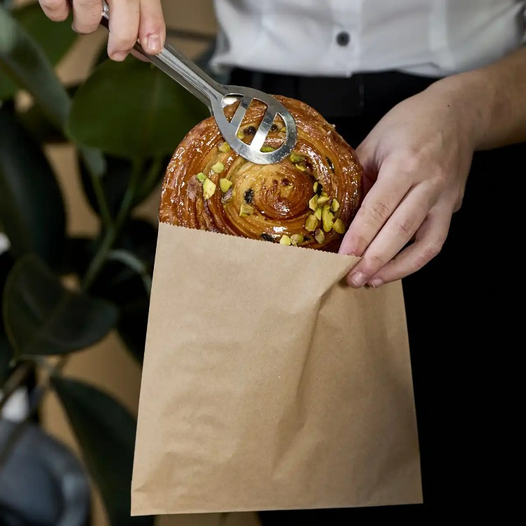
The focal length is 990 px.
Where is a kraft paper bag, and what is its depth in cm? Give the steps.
Position in the image: (270, 383)
Edges: (152, 285), (415, 503)
Size in the image = √((415 - 152)² + (503 - 285)²) = 342 px
Actual size ≈ 21.2 cm
Distance = focal length · actual size / size in the image = 990 · 21.2 / 342 = 61.4 cm
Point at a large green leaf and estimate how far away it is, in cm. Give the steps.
Position in the image: (132, 111)
Edges: (72, 107), (206, 114)
Size in the image = √((206 - 72)² + (114 - 107)²) = 134 px
Actual size ≈ 11.0 cm
Distance = focal length · actual size / size in the image = 990 · 11.0 / 134 = 81.3 cm
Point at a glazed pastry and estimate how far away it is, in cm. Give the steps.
Position in the image: (265, 189)
Edges: (164, 181), (360, 184)
Size in the image = √((360 - 164)² + (184 - 181)²) = 196 px
Actual size ≈ 12.9 cm
Distance = focal length · actual size / size in the image = 990 · 12.9 / 196 = 65.2 cm
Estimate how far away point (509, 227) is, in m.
0.762
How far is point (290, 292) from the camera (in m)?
0.597
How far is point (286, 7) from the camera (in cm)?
76.6
